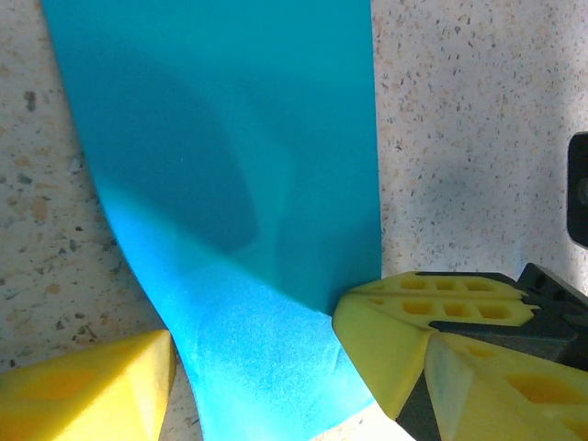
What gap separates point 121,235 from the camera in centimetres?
9.3

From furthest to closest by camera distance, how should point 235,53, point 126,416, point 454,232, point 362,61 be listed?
point 454,232 > point 362,61 > point 235,53 > point 126,416

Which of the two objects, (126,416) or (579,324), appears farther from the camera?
(579,324)

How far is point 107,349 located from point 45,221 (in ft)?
0.112

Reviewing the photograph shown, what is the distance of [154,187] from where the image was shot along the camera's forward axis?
0.096m

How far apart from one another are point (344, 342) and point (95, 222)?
0.091 m

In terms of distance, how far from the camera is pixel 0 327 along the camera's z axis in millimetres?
83

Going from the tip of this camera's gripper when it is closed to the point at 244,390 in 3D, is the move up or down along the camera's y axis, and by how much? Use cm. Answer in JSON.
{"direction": "down", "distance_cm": 2.4}

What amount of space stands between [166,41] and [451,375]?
10.8 cm

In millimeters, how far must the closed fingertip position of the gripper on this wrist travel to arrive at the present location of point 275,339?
34

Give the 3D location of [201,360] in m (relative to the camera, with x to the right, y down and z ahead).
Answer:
(-0.029, 0.044, 0.111)

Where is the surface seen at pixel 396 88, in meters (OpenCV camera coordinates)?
(0.042, -0.054, 0.145)

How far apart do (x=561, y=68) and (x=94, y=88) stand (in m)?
0.268

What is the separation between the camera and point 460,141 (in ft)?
0.574

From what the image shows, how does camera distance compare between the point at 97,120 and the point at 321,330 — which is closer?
the point at 97,120

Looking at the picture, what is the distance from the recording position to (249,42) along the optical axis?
0.350 ft

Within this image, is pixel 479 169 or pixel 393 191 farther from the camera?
pixel 479 169

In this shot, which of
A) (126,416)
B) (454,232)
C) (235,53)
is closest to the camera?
(126,416)

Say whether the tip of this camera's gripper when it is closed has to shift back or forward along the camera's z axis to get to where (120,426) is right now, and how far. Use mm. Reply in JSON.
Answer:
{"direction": "back", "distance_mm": 25}

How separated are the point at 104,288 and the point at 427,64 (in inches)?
5.91

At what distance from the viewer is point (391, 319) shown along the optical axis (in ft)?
0.375

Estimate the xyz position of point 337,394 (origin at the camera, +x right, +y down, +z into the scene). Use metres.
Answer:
(0.018, 0.072, 0.146)

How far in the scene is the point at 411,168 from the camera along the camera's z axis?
0.513 feet

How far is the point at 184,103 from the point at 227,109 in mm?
13

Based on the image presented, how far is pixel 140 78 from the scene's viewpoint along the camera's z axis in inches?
3.60

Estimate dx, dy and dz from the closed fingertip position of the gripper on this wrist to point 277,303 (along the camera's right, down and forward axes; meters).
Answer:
(-0.007, -0.005, 0.030)

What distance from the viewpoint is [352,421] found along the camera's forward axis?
0.156m
